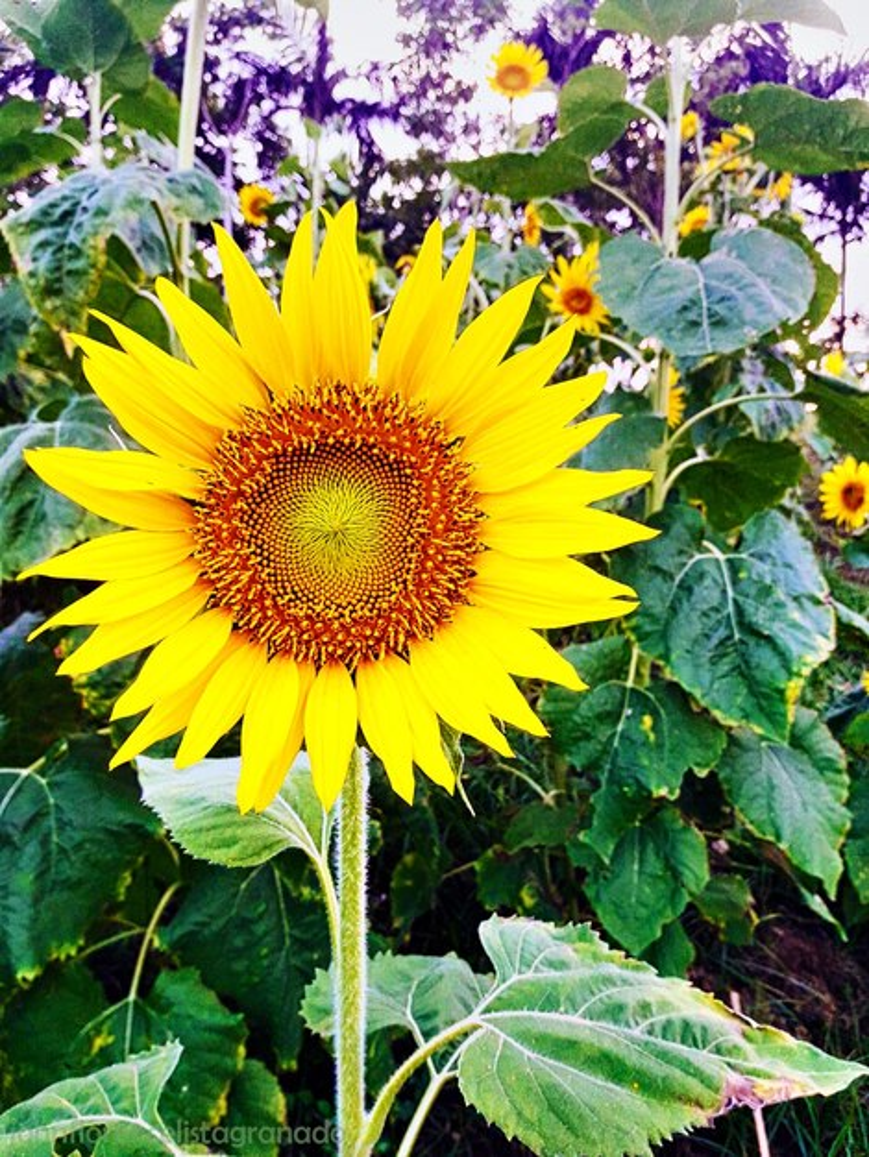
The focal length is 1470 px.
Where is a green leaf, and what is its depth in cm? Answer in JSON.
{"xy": [733, 614], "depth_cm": 72.7}
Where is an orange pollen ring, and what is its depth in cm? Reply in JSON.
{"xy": [339, 527], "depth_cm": 47.1}
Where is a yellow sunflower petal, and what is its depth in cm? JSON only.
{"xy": [300, 302], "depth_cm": 44.4}
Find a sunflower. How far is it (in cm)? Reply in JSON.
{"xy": [337, 522], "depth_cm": 47.1}
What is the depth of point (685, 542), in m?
0.78
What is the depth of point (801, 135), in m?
0.78
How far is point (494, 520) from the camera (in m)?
0.47
